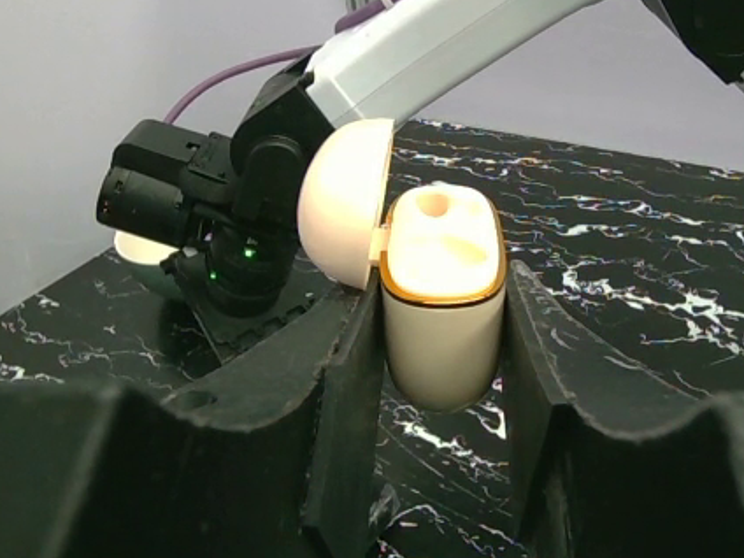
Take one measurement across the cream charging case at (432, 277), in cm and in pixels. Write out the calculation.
Real size: about 5.2 cm
Endpoints: (335, 133), (495, 370)
Size in pixels = sqrt((495 - 335)^2 + (370 - 133)^2) = 286 px
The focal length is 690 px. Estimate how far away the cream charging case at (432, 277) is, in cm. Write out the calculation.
Depth = focal length * real size / size in pixels = 690 * 5.2 / 286 = 12.5 cm
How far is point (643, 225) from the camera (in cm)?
70.9
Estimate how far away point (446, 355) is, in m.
0.115
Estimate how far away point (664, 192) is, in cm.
75.8
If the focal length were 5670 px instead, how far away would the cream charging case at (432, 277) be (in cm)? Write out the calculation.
Depth = focal length * real size / size in pixels = 5670 * 5.2 / 286 = 103.1 cm
